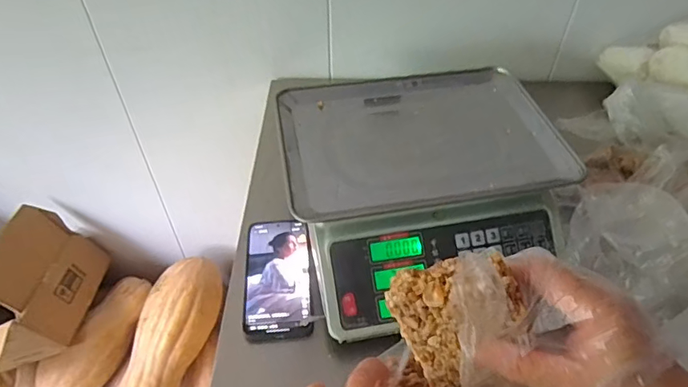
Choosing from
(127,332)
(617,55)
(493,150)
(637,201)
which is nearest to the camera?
(637,201)

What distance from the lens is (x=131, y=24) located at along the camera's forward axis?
0.84m

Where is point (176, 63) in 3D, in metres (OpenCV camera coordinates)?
(-0.310, -0.240, 0.906)

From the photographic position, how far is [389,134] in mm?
616

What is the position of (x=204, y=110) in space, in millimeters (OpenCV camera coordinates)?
(-281, -166, 978)

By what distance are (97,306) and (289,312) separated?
2.668ft

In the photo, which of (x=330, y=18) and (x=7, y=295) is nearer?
(x=330, y=18)

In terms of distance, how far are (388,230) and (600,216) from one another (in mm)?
241

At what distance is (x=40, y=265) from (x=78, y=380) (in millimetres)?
278

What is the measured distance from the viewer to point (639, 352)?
231 millimetres

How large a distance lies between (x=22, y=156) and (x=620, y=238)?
1.11 m

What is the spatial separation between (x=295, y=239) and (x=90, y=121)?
23.46 inches

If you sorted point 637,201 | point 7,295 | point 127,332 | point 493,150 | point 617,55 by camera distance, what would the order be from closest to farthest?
point 637,201 → point 493,150 → point 617,55 → point 7,295 → point 127,332

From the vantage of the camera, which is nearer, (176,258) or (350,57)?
(350,57)

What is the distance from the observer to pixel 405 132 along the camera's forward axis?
0.62 m

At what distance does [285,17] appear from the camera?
83.6 cm

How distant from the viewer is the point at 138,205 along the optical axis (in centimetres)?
115.2

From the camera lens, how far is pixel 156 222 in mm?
1195

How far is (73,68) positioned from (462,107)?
0.70 m

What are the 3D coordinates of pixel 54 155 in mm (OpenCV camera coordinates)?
(-615, -81, 1038)

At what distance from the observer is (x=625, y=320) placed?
0.773ft

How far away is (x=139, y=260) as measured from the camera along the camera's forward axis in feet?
4.08

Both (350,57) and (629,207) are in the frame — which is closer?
(629,207)
